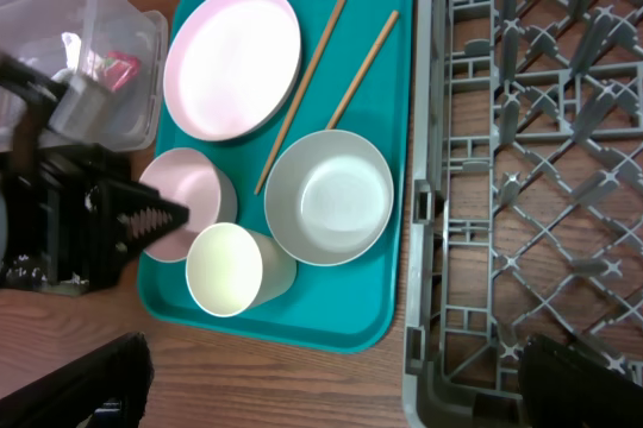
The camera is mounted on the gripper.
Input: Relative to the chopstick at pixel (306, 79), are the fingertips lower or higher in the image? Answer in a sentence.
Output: In the image, the fingertips appear lower than the chopstick at pixel (306, 79).
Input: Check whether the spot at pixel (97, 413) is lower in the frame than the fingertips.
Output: Yes.
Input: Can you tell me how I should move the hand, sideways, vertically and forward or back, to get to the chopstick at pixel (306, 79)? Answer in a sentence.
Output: Using the gripper's own axes, the move from the fingertips to the chopstick at pixel (306, 79) is 31 millimetres to the left, 31 millimetres up and 354 millimetres forward.
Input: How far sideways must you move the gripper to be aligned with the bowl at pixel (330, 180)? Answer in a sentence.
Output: The side-to-side move that centers the gripper on the bowl at pixel (330, 180) is 5 millimetres to the left.
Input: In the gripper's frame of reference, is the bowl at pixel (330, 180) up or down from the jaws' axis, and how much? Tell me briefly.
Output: It's 57 millimetres down.
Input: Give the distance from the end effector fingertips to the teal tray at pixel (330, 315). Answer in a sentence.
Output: From the end effector fingertips to the teal tray it is 280 millimetres.
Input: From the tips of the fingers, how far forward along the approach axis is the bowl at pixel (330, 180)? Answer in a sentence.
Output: Along the tool axis, the bowl at pixel (330, 180) sits beyond the tool tip by 286 millimetres.
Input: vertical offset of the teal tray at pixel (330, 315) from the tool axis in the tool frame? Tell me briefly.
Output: It's 171 millimetres down.
